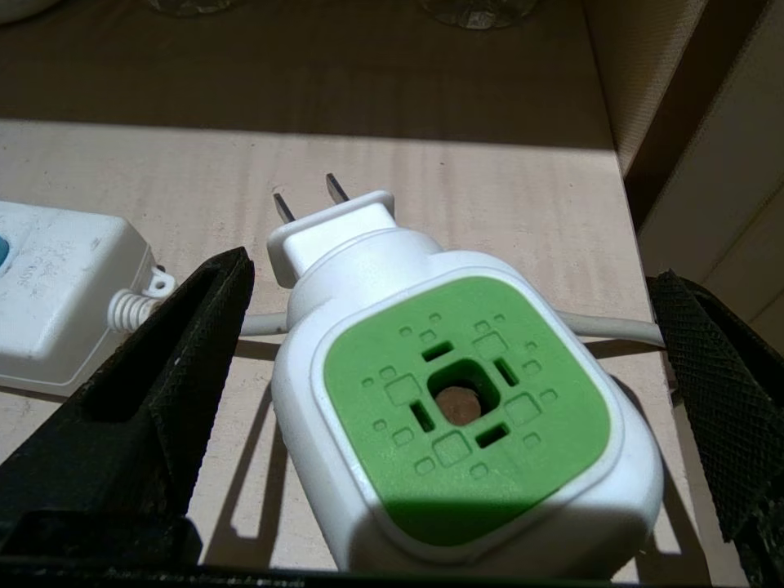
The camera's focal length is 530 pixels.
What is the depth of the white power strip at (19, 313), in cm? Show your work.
Actual size ~ 5.6 cm
Endpoints: (10, 386), (34, 206)
Apparent size = sqrt((34 - 10)**2 + (386 - 206)**2) = 182 px
Depth = focal length * actual size / apparent size = 530 * 5.6 / 182 = 16.3 cm
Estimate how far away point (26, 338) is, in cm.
14.1
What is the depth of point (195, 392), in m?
0.086
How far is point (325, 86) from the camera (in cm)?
25.0
